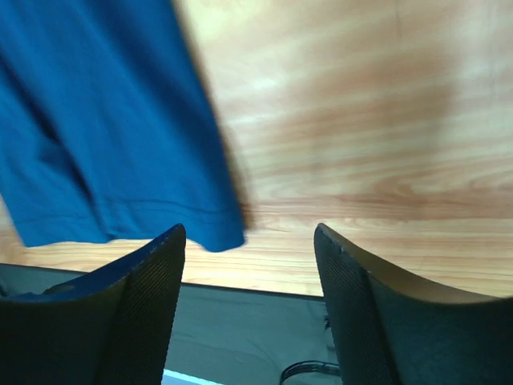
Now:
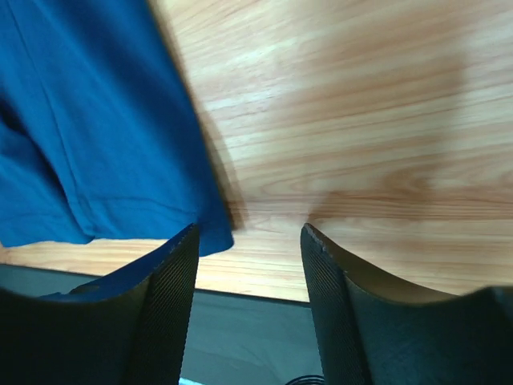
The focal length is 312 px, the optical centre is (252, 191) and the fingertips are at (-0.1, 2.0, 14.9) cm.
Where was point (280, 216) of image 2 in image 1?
[287, 217]
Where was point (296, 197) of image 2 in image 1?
[301, 200]
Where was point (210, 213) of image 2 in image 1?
[226, 214]
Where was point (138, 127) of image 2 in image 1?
[168, 138]
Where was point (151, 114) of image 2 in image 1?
[181, 126]
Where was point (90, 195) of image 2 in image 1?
[115, 198]
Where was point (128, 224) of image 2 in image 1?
[149, 225]
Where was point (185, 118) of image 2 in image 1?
[208, 129]
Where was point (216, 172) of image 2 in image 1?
[233, 178]
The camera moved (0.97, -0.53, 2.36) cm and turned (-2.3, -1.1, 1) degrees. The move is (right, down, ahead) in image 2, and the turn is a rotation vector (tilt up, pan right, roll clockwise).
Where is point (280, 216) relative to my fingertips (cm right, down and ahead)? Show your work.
In image 1: (287, 217)
Lens distortion: small
Corrected for the turn = (287, 217) rotated by (2.3, 1.1, -1) degrees = (293, 204)
Shift in x = 293 − 280 = 13 px
Pixels from centre = 293 − 252 = 41 px
Depth = (focal length × move right − pixels from centre × move ahead) / shift = (312 × 0.97 − 41 × 2.36) / 13 = (302.64 − 96.76) / 13 = 205.88 / 13 = 15.8 cm
Right of the camera = (x − centre x) × depth / focal length = (280 − 252) × 15.8 / 312 = 1.4 cm
Down from the camera = (y − centre y) × depth / focal length = (216 − 191) × 15.8 / 312 = 1.3 cm
Offset = (right, down, depth) − fingertips = (1.4, 1.3, 15.8) − (-0.1, 2.0, 14.9) = (1.5, -0.7, 0.9) cm
Between the fingers? maybe
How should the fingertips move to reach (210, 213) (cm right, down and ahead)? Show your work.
In image 1: (226, 214)
Lens distortion: small
Corrected for the turn = (226, 214) rotated by (2.3, 1.1, -1) degrees = (232, 202)
Shift in x = 232 − 210 = 22 px
Pixels from centre = 232 − 252 = -20 px
Depth = (focal length × move right − pixels from centre × move ahead) / shift = (312 × 0.97 − (-20) × 2.36) / 22 = (302.64 − (-47.2)) / 22 = 349.84 / 22 = 15.9 cm
Right of the camera = (x − centre x) × depth / focal length = (210 − 252) × 15.9 / 312 = -2.1 cm
Down from the camera = (y − centre y) × depth / focal length = (213 − 191) × 15.9 / 312 = 1.1 cm
Offset = (right, down, depth) − fingertips = (-2.1, 1.1, 15.9) − (-0.1, 2.0, 14.9) = (-2.0, -0.9, 1.0) cm
Between the fingers? maybe
